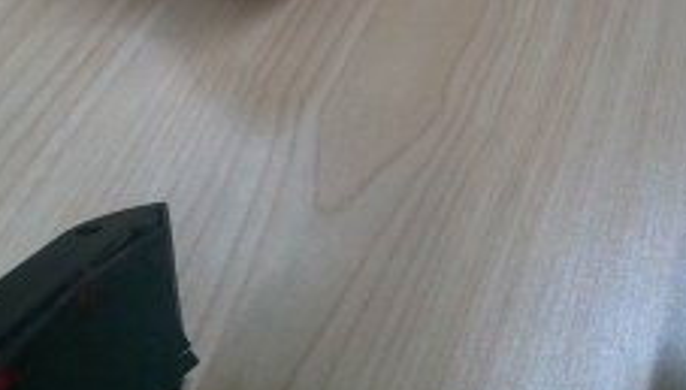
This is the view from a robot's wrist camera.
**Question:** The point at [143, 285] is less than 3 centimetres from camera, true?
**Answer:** no

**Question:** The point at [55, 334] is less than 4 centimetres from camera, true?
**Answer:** no

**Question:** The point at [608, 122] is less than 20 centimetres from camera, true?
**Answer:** yes

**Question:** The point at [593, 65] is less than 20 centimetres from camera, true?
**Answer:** yes

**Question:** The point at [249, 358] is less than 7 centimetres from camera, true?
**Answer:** no

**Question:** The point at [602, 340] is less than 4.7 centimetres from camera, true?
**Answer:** no

